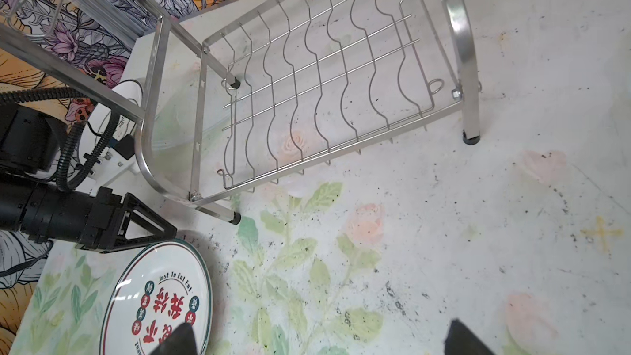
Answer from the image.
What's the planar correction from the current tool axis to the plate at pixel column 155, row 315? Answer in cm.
Shift 22.6 cm to the left and 26.3 cm down.
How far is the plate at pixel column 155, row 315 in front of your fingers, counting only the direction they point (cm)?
Approximately 21.2 cm.
